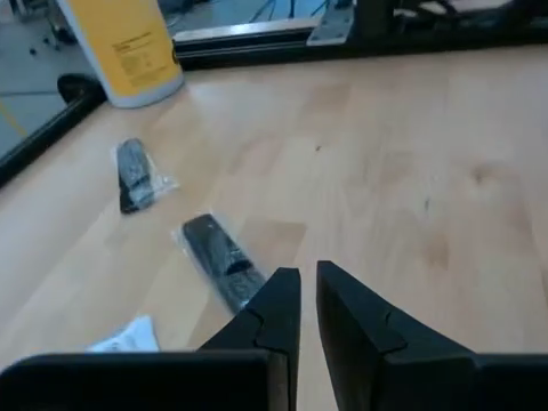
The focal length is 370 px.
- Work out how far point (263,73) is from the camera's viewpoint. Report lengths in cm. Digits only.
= 48.1
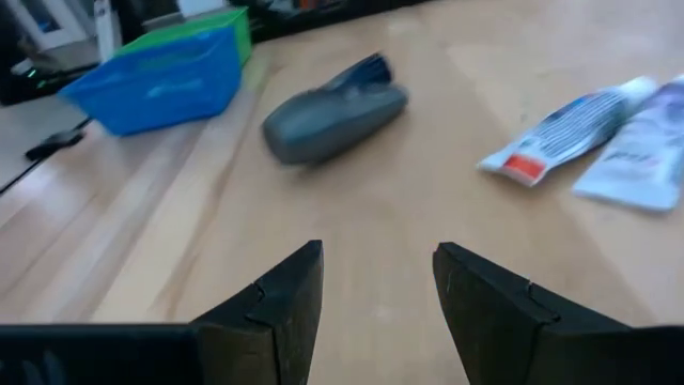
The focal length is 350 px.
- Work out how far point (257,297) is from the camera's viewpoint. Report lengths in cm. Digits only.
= 6.8
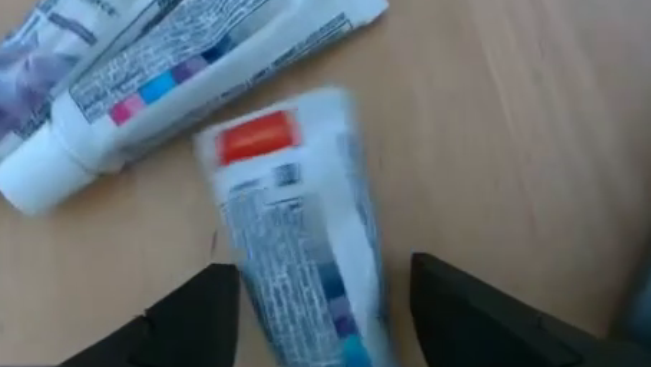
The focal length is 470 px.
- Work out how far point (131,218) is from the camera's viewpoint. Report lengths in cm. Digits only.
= 11.8
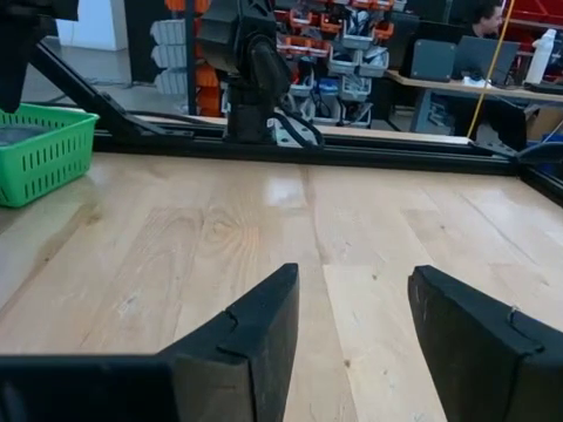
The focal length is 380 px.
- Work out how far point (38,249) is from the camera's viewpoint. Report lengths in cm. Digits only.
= 27.6
